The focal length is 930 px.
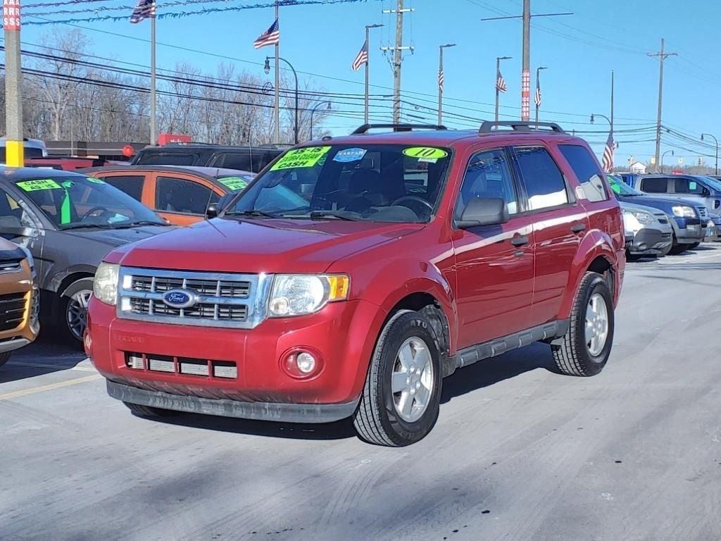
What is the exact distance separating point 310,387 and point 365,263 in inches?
29.2

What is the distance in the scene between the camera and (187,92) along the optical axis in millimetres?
72625

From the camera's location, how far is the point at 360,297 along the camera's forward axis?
4.92 meters

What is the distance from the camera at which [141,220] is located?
930 cm

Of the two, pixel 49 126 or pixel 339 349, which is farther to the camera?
pixel 49 126

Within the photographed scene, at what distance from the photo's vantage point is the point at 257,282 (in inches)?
191

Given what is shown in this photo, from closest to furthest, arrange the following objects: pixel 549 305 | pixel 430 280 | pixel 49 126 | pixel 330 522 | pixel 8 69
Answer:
pixel 330 522
pixel 430 280
pixel 549 305
pixel 8 69
pixel 49 126

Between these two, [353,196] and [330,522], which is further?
[353,196]

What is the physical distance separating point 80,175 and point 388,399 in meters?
5.53

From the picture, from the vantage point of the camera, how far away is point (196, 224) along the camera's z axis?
6.10 meters

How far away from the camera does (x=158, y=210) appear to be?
38.0ft

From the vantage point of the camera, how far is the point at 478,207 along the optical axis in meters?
5.80

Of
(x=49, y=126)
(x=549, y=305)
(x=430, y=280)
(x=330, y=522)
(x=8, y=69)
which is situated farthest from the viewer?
(x=49, y=126)

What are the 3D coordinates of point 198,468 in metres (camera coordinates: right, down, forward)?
(-0.86, 1.06, 4.96)

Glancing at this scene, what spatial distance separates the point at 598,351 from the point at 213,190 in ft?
18.0

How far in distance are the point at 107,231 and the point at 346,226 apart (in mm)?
3826

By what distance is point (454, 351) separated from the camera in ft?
19.0

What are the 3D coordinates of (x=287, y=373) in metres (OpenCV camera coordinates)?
(-0.38, 0.53, 4.78)

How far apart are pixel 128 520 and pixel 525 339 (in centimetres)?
332

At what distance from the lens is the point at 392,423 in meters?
5.18

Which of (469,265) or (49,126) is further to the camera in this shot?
(49,126)

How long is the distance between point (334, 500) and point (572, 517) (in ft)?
3.68

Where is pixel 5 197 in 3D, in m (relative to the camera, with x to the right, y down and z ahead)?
(-3.32, -0.68, 8.66)
